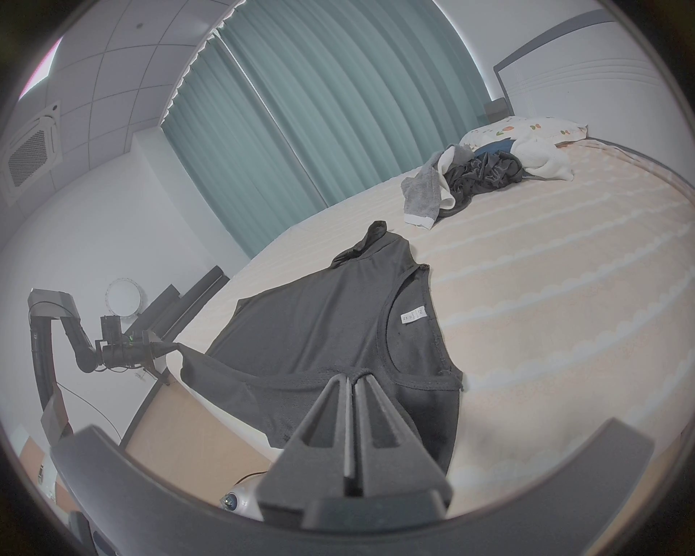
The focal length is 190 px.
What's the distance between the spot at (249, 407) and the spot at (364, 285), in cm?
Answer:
26.9 cm
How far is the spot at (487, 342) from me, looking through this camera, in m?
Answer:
0.151 m
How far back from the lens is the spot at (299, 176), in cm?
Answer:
169.3 cm
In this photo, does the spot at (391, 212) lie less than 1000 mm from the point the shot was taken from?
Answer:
Yep
